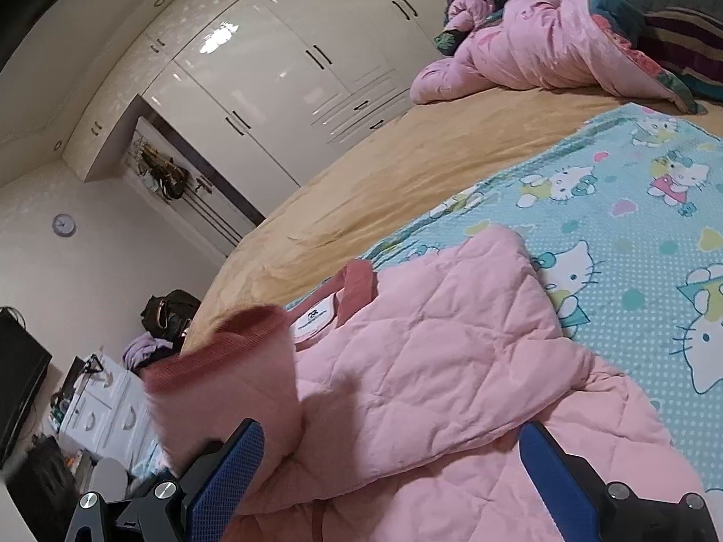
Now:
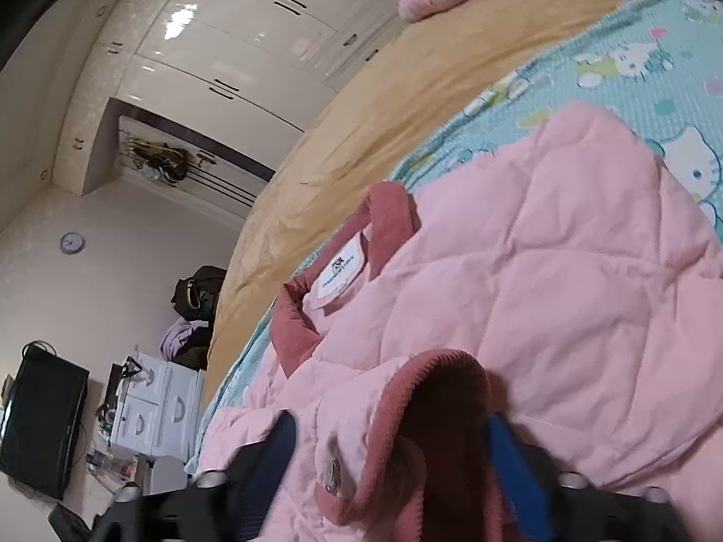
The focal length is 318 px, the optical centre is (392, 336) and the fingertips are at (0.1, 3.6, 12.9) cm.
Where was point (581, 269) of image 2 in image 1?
[456, 332]
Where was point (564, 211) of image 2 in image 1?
[456, 299]
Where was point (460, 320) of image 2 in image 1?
[383, 353]
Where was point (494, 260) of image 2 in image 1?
[410, 322]
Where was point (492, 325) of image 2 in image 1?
[400, 357]
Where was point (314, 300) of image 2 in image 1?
[289, 338]
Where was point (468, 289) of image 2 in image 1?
[392, 337]
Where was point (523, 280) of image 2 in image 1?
[423, 334]
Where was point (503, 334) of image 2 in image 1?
[406, 361]
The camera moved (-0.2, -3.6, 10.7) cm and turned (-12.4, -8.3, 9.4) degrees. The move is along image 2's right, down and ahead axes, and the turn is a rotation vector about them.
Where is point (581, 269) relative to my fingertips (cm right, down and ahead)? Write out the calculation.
Match in image 1: (456, 332)
Lens distortion: too large to triangulate
Depth by eye ≈ 11.2 cm
Right of the camera ≈ 7.8 cm
Down from the camera ≈ -2.7 cm
Offset = (right, down, depth) − fingertips = (7.8, -2.7, 11.2) − (0.1, 3.6, 12.9) = (7.7, -6.3, -1.7) cm
Between the fingers? no
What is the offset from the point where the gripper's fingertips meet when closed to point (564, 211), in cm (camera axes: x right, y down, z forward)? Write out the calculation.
Match in image 1: (456, 299)
Lens distortion: too large to triangulate
Depth by eye ≈ 12.1 cm
Right of the camera ≈ 7.9 cm
Down from the camera ≈ -5.7 cm
Offset = (right, down, depth) − fingertips = (7.9, -5.7, 12.1) − (0.1, 3.6, 12.9) = (7.8, -9.3, -0.8) cm
Between the fingers? no
